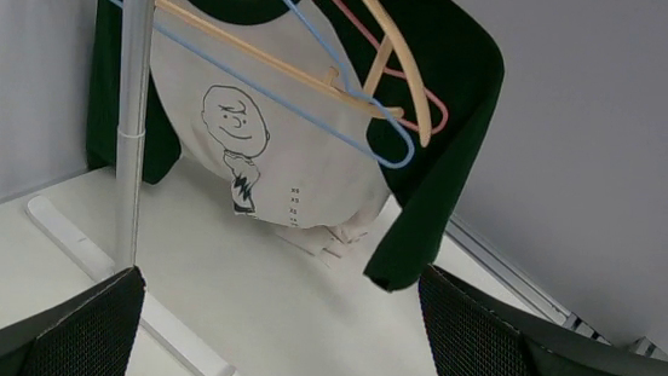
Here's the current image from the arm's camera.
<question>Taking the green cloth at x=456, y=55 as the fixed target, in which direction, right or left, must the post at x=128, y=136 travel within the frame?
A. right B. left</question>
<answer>A</answer>
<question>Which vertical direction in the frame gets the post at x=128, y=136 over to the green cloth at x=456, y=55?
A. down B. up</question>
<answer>B</answer>
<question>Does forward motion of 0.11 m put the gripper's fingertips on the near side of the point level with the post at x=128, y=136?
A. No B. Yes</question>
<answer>B</answer>
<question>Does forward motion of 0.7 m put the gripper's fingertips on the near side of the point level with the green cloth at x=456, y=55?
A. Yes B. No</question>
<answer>B</answer>
